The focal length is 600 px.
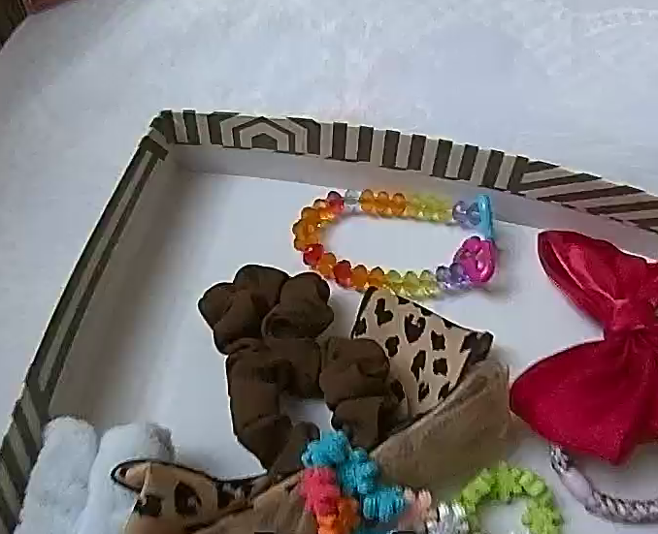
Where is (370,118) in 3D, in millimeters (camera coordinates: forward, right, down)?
(265, 18, -68)

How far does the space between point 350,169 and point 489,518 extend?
0.146m

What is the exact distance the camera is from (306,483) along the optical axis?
6.06 inches

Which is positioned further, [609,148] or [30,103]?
[30,103]

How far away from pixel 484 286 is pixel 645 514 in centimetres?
10.6

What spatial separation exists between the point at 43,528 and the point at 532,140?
245 millimetres

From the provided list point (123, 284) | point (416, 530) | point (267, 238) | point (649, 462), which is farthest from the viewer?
point (267, 238)

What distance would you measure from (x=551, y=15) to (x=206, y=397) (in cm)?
25.1

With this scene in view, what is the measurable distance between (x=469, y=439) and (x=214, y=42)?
22.3 centimetres

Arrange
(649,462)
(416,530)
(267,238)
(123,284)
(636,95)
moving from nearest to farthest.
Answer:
1. (416,530)
2. (649,462)
3. (123,284)
4. (267,238)
5. (636,95)

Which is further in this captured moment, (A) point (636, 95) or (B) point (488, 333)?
(A) point (636, 95)

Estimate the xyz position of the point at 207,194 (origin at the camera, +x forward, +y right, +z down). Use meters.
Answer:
(0.253, -0.052, -0.032)

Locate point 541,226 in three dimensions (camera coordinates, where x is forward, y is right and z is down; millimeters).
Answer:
(244, 90, -20)

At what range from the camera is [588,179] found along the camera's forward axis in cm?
22.1

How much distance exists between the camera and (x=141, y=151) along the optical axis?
223mm

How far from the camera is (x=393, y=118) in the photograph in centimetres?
26.4

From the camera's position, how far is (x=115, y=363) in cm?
20.3

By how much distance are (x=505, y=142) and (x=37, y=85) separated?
9.49 inches

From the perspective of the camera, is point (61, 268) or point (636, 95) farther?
point (636, 95)

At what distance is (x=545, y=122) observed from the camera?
10.25 inches

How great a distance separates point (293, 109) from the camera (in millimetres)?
268

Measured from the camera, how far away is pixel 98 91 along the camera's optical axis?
281 mm

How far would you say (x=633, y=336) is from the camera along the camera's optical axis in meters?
0.192
